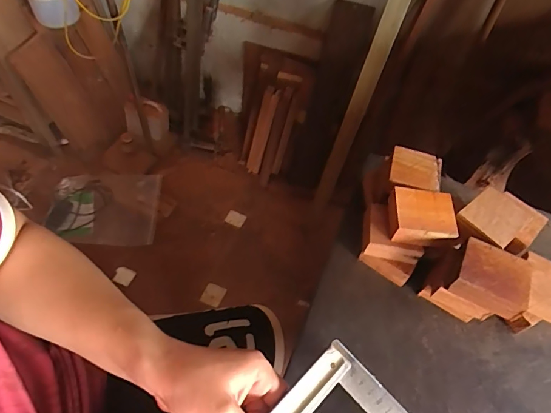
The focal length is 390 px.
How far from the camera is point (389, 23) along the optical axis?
0.932m

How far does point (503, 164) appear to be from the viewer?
1.443 m

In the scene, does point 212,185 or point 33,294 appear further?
point 212,185

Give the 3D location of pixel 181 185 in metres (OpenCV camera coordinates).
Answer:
(-0.379, -0.083, 1.551)

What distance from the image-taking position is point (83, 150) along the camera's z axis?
1.638m

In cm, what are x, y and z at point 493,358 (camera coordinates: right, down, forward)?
(22.9, 16.0, 41.4)

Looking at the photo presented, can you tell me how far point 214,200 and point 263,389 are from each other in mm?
1234

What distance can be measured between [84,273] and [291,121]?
1.227m

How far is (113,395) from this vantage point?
44.5cm

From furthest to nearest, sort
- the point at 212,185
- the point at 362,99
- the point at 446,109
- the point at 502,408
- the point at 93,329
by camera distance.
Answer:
the point at 212,185 > the point at 446,109 > the point at 362,99 > the point at 502,408 > the point at 93,329

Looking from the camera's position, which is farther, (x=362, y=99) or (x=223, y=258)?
(x=223, y=258)

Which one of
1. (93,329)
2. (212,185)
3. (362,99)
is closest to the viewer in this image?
(93,329)

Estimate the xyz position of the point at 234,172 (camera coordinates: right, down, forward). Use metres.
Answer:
(-0.175, -0.145, 1.646)

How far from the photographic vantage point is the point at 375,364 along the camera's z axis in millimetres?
402

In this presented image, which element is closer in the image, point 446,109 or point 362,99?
point 362,99

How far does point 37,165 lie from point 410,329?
1.547m

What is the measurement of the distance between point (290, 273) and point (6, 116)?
1.308 metres

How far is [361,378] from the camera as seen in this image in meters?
0.343

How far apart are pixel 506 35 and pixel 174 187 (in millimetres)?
1236

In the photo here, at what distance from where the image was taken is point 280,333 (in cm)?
61.0

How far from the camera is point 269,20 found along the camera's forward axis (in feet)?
4.552

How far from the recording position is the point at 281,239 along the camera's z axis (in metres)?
1.441

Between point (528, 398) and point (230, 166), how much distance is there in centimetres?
137.9
